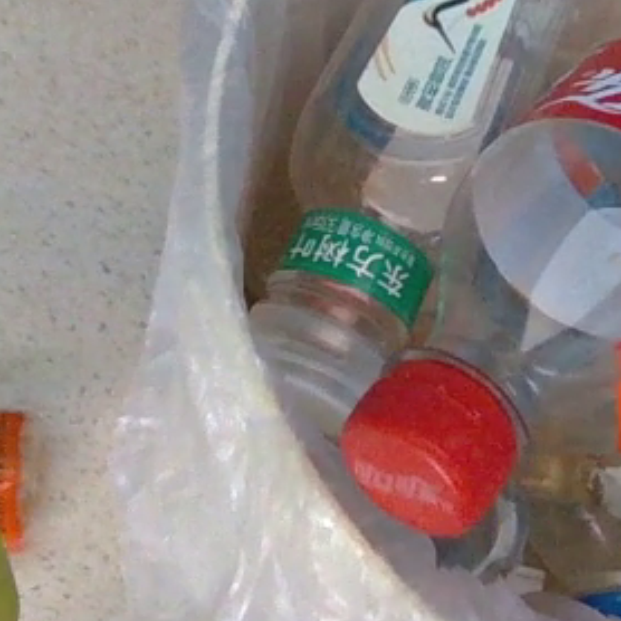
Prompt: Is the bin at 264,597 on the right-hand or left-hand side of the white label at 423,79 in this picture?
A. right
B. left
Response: B

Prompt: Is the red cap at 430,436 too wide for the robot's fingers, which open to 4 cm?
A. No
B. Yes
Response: A

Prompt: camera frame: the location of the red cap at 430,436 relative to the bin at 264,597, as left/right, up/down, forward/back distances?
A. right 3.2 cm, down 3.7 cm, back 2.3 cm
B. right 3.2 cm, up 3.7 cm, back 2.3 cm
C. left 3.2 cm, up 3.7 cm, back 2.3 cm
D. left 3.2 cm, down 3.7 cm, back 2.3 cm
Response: B

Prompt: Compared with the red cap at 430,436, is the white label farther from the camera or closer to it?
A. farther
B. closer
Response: A

